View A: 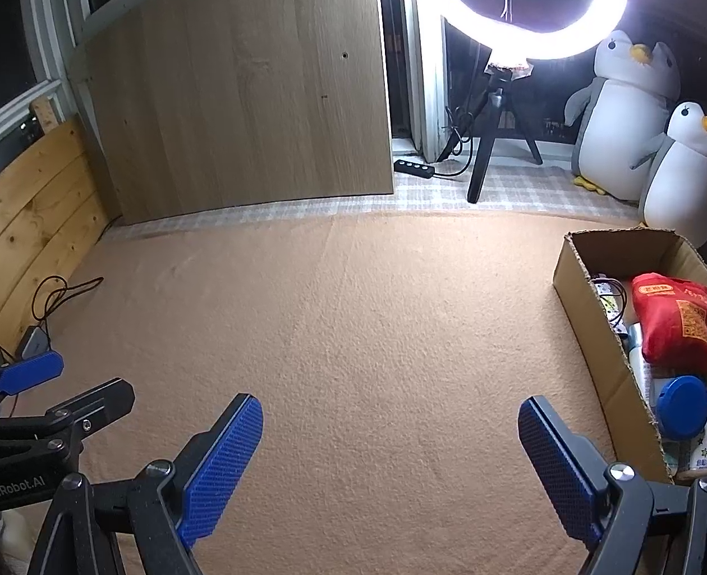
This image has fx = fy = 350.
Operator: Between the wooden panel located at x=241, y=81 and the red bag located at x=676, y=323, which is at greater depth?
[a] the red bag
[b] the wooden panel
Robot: b
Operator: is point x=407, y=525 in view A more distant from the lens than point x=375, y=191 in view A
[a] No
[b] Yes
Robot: a
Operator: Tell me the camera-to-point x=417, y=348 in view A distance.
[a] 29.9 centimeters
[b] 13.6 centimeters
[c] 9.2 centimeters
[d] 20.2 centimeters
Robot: a
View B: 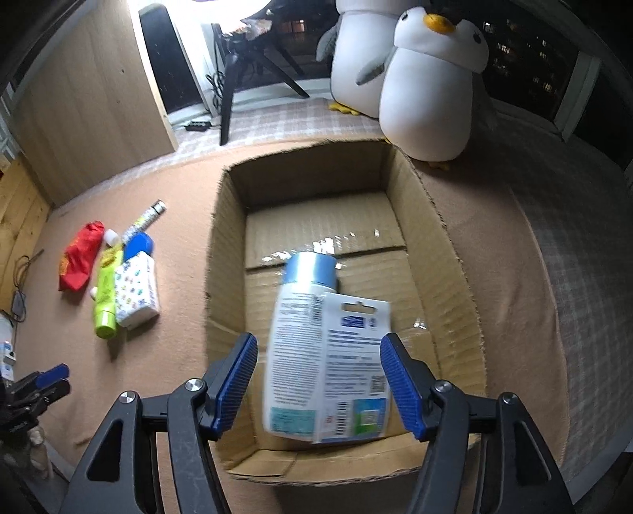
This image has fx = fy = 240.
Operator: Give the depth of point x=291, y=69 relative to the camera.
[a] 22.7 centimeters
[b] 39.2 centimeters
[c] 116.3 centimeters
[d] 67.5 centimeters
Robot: b
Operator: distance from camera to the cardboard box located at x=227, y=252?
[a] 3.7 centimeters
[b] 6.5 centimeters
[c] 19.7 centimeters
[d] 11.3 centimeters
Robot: c
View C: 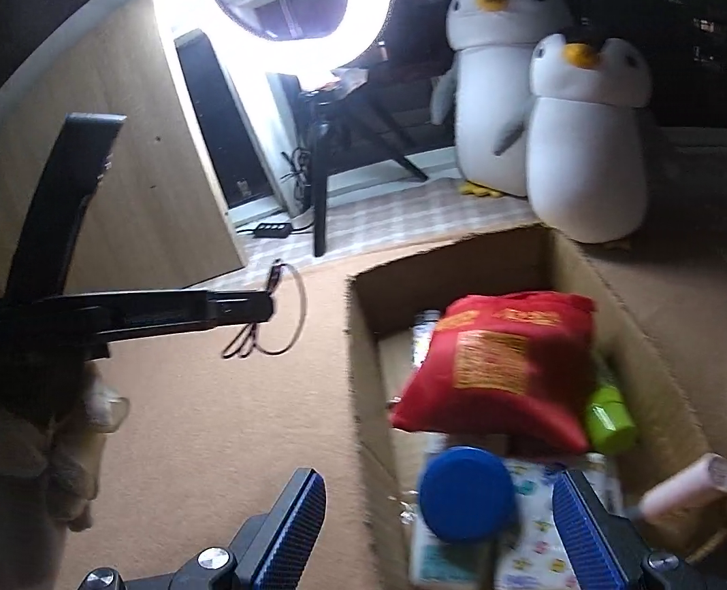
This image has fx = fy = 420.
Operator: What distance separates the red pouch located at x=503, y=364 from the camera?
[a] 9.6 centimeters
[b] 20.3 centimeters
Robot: b
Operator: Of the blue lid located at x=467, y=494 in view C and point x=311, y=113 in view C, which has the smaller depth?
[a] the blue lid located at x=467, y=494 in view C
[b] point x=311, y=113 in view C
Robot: a
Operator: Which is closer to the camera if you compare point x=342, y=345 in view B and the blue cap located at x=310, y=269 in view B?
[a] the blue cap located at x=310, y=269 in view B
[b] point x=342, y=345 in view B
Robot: b
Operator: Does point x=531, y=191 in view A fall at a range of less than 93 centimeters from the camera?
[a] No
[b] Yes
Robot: b
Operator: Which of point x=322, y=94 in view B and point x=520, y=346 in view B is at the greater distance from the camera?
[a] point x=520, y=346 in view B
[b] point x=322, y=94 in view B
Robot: b
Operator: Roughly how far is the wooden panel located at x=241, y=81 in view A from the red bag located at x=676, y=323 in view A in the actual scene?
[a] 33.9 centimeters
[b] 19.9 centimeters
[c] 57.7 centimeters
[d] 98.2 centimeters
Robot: c
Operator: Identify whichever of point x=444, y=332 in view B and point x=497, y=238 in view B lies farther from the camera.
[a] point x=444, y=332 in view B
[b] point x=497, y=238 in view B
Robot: b
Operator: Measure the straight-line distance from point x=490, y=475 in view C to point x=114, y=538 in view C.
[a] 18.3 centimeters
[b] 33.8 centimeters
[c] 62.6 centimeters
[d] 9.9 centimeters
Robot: b
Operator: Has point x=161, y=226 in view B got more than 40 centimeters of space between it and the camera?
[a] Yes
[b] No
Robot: b
